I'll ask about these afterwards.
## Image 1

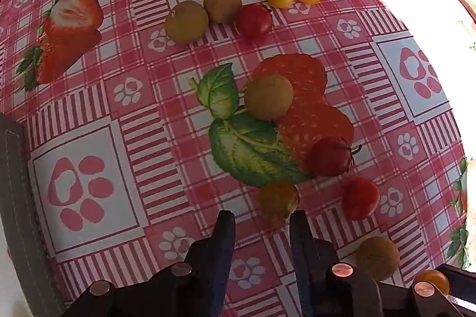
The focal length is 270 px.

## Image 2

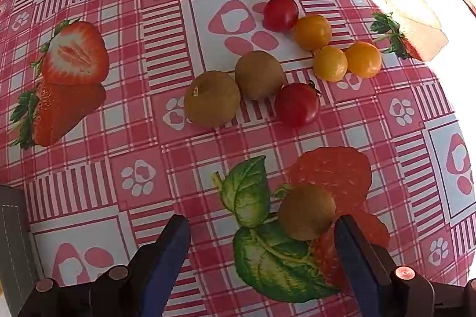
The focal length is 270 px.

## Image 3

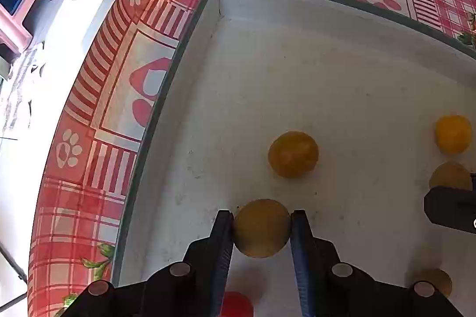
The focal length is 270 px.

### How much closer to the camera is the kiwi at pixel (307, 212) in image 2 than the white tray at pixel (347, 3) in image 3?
2.1 centimeters

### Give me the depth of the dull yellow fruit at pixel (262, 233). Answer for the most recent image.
10.6 centimeters

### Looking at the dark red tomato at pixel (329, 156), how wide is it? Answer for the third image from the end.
2.5 centimeters

